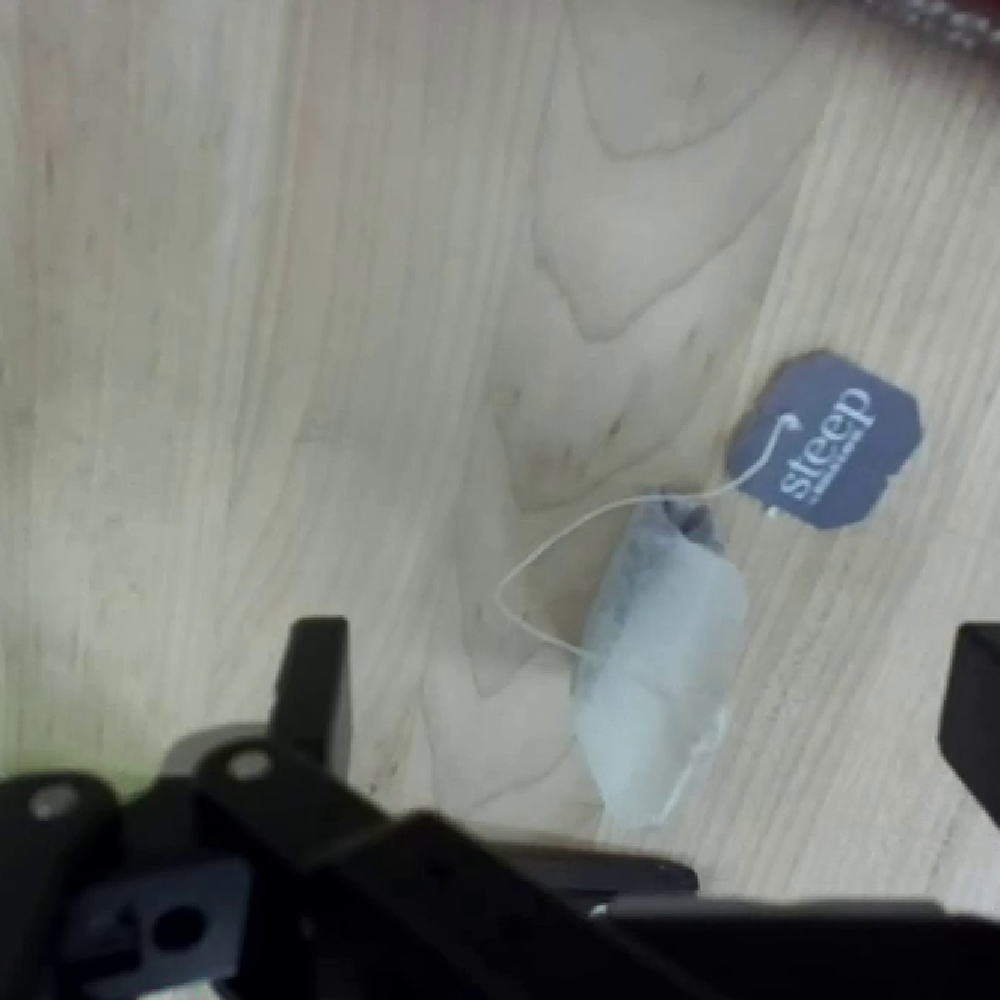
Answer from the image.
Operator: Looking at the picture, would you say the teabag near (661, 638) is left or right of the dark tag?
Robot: Left.
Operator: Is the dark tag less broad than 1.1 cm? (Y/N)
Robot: N.
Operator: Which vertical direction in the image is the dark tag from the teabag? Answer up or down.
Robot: Up.
